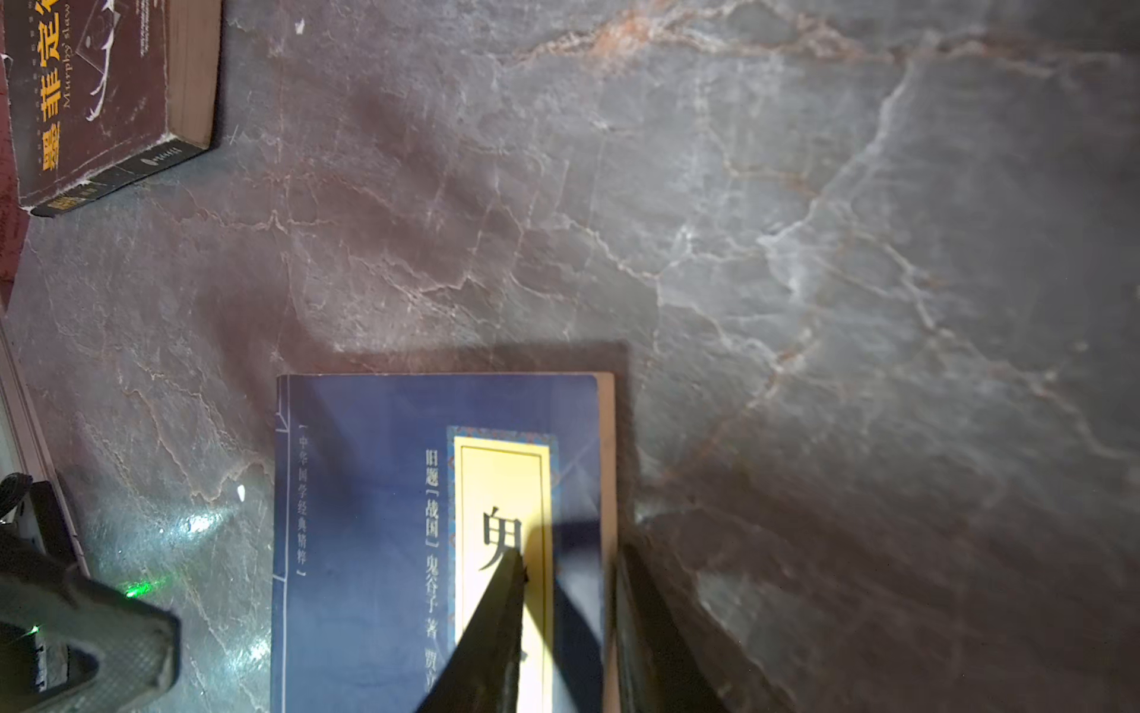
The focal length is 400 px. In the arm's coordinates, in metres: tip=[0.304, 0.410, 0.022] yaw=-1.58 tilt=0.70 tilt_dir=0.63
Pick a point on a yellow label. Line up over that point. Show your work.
Yellow label: pixel (500, 469)
Going straight down, the gripper lands at: (565, 577)
Offset right in the picture ≈ -0.016 m
Offset up in the picture ≈ 0.023 m
Picture right, in the arm's axes = (cos(yaw), sin(yaw)) = (cos(-1.58), sin(-1.58)) = (-0.009, -1.000)
Picture up, in the arm's axes = (-sin(yaw), cos(yaw)) = (1.000, -0.009)
Move = offset right × picture right + offset up × picture up = -0.016 × (-0.009, -1.000) + 0.023 × (1.000, -0.009) = (0.023, 0.016) m
Goal = tip + move = (0.304, 0.410) + (0.023, 0.016) = (0.327, 0.426) m
Distance to move = √(0.023² + 0.016²) = 0.028 m
Lined up already (within 0.02 m)? 0.028 ≥ 0.02, so no
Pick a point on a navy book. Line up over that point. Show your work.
Navy book: pixel (437, 471)
Going straight down, the gripper lands at: (565, 577)
Offset right in the picture ≈ -0.037 m
Offset up in the picture ≈ 0.020 m
Picture right, in the arm's axes = (cos(yaw), sin(yaw)) = (cos(-1.58), sin(-1.58)) = (-0.009, -1.000)
Picture up, in the arm's axes = (-sin(yaw), cos(yaw)) = (1.000, -0.009)
Move = offset right × picture right + offset up × picture up = -0.037 × (-0.009, -1.000) + 0.020 × (1.000, -0.009) = (0.020, 0.037) m
Goal = tip + move = (0.304, 0.410) + (0.020, 0.037) = (0.324, 0.447) m
Distance to move = √(0.020² + 0.037²) = 0.042 m
Lined up already (within 0.02 m)? 0.042 ≥ 0.02, so no
